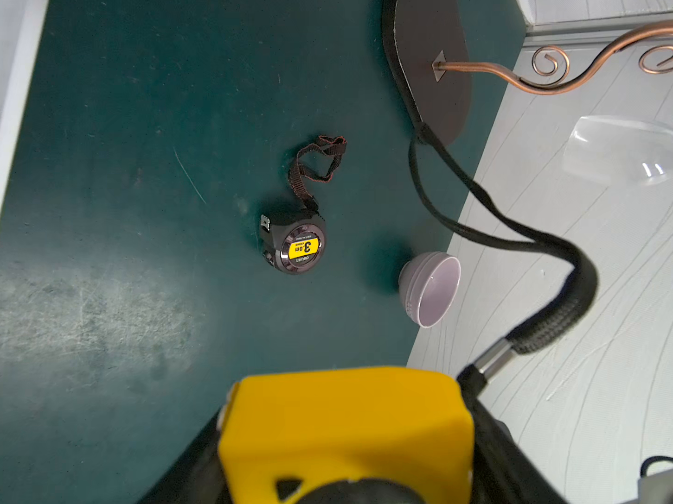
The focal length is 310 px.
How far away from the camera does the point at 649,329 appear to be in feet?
1.40

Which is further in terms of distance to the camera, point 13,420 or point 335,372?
point 13,420

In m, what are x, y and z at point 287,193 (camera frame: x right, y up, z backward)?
(-0.048, 0.056, -0.315)

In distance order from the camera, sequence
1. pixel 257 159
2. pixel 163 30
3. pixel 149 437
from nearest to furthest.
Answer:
pixel 163 30
pixel 257 159
pixel 149 437

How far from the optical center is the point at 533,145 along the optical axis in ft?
1.75

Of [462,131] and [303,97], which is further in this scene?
[462,131]

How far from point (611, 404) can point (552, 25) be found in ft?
1.91

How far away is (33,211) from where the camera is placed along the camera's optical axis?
20.2 centimetres

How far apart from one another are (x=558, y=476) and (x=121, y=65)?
2.370 ft

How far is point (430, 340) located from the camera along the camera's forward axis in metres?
0.64

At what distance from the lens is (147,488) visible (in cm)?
32.7

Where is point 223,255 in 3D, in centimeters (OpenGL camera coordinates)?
(-10.3, -0.2, -29.3)

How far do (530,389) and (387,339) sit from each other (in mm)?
253

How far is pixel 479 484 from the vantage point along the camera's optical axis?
0.245 feet

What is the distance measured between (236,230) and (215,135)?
0.262 ft

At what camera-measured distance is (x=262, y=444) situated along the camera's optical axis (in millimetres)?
70

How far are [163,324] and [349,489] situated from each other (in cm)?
25.6

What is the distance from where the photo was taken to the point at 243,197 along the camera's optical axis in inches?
11.24

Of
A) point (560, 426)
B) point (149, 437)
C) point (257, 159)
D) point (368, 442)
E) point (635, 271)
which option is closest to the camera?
point (368, 442)

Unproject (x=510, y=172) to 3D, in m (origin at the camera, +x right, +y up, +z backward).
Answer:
(0.325, 0.140, -0.557)

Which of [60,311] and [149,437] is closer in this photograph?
[60,311]

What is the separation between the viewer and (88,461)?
0.28 metres

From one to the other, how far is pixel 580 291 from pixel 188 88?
0.26 m
